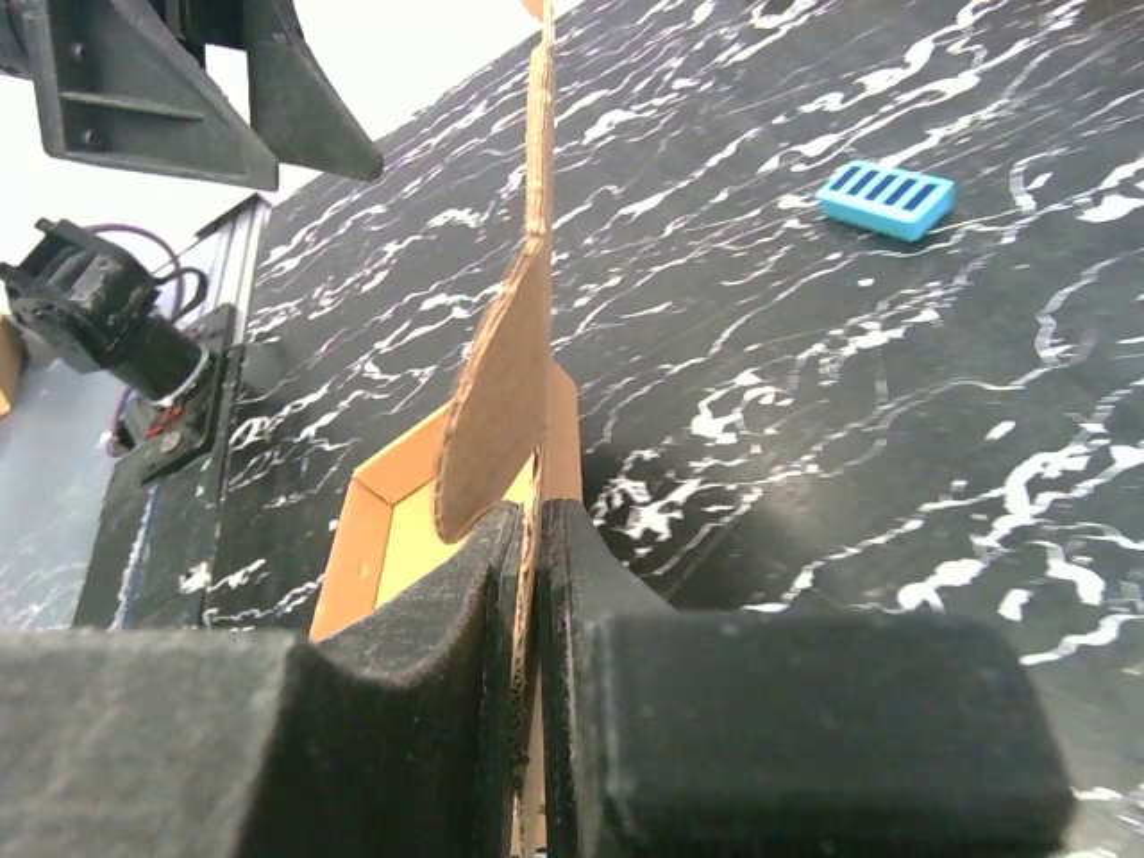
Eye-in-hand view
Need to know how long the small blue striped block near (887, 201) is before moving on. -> The object referred to as the small blue striped block near (887, 201) is roughly 6.1cm long.
